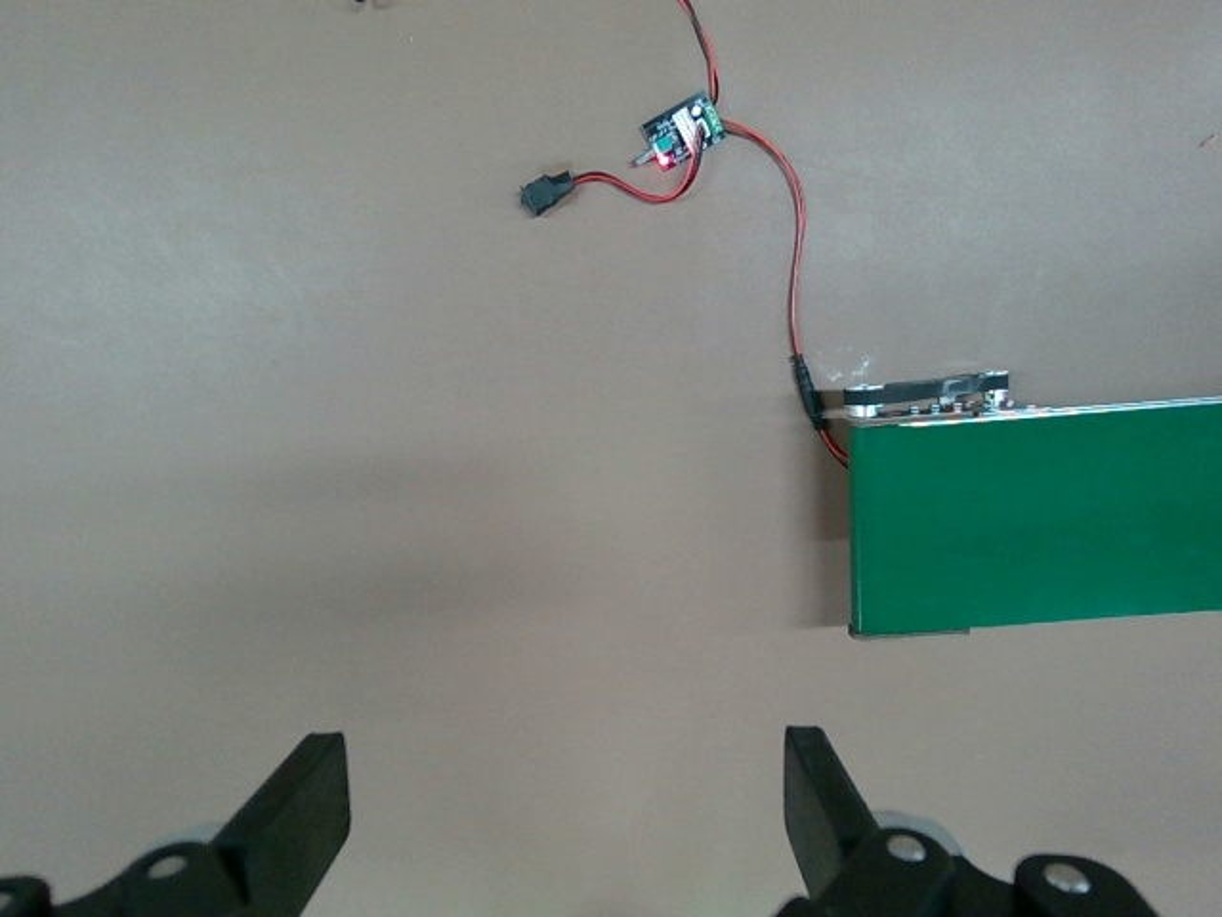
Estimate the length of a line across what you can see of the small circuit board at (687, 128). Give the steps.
Actual span ≈ 6.1 cm
Endpoints: (637, 156), (716, 113)
Span in the image = sqrt((716 - 637)^2 + (156 - 113)^2) = 90 px
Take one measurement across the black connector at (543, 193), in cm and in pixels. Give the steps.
Actual span ≈ 3.9 cm
Endpoints: (523, 205), (571, 178)
Span in the image = sqrt((571 - 523)^2 + (205 - 178)^2) = 55 px
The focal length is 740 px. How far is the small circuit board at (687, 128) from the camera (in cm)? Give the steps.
Distance from the camera = focal length * actual span / span in the image = 740 * 6.1 / 90 = 50.2 cm
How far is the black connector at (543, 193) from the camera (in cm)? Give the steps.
Distance from the camera = focal length * actual span / span in the image = 740 * 3.9 / 55 = 52.5 cm
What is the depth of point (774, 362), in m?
0.552
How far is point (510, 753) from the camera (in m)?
0.620
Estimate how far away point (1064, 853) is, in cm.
62.8
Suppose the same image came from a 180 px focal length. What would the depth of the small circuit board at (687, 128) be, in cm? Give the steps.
Distance from the camera = focal length * actual span / span in the image = 180 * 6.1 / 90 = 12.2 cm
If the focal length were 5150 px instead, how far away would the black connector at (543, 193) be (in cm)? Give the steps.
Distance from the camera = focal length * actual span / span in the image = 5150 * 3.9 / 55 = 365.2 cm
